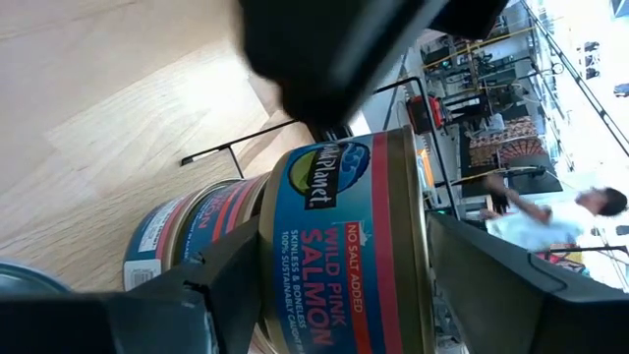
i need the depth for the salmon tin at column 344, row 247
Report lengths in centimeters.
Around 8.7 centimeters.

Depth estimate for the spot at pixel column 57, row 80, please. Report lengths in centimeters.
Estimated at 18.0 centimeters.

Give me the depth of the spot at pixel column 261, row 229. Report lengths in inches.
About 3.8 inches from the camera.

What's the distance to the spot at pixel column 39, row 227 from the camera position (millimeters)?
Depth: 160 millimeters.

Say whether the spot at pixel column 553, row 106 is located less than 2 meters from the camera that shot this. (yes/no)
no

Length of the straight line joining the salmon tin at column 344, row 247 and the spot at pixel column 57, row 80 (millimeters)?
approx 196 millimeters

